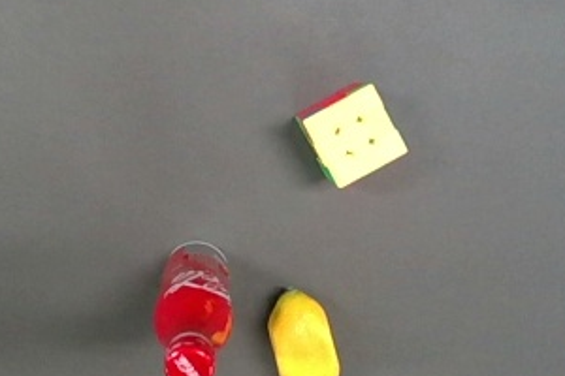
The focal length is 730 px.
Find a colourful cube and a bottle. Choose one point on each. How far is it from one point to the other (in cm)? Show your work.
Colourful cube: at (349, 130), depth ~ 51.8 cm
Bottle: at (194, 314), depth ~ 45.1 cm
Offset in the image plane ~ 16.0 cm
Depth offset = 51.8 - 45.1 = 6.7 cm
Distance = sqrt(offset in the image plane**2 + depth offset**2) = sqrt(16.0**2 + 6.7**2) = 17.3 cm
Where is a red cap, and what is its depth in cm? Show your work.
Pixel: (191, 356)
Opposite edges: (164, 360), (213, 366)
Apparent span = sqrt((213 - 164)**2 + (366 - 360)**2) = 49 px
Physical span ~ 2.7 cm
Distance = focal length * physical span / apparent span = 730 * 2.7 / 49 = 40.2 cm
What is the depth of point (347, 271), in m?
0.588
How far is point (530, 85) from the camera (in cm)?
57.1
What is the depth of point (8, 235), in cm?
58.0
